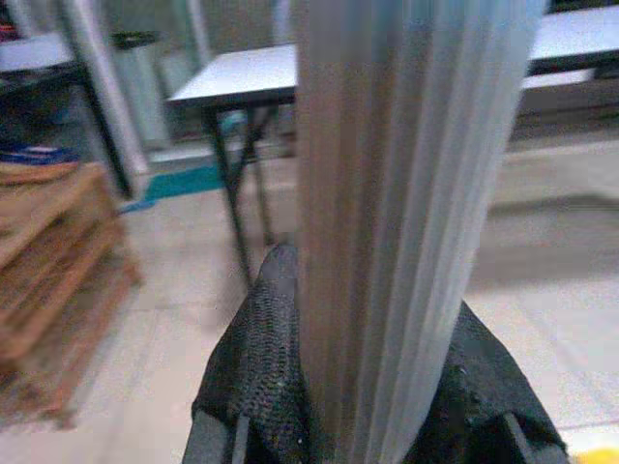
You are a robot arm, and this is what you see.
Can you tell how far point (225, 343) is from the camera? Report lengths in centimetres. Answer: Somewhere near 6.5 centimetres.
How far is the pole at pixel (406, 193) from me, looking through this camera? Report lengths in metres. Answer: About 0.053 metres.
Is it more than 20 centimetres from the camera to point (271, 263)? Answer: No
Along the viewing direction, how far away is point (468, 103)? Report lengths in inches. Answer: It's roughly 1.6 inches from the lens.
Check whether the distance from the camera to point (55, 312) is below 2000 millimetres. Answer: Yes
